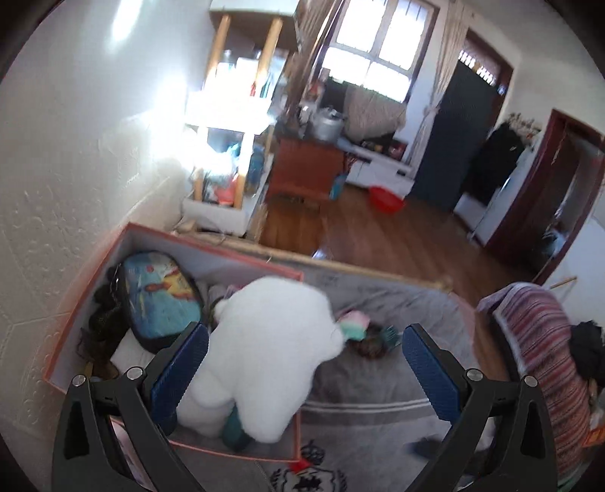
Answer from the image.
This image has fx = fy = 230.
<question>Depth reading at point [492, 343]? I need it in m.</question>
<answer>1.08 meters</answer>
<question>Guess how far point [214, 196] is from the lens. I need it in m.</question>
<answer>0.65 meters</answer>
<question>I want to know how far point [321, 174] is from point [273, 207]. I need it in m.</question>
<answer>0.39 meters</answer>
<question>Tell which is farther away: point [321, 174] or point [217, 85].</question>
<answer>Point [321, 174]</answer>
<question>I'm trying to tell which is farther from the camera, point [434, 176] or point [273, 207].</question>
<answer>Point [434, 176]</answer>
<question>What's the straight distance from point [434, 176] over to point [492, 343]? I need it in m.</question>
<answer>2.07 meters</answer>
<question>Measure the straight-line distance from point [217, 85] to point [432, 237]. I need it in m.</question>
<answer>2.11 meters</answer>
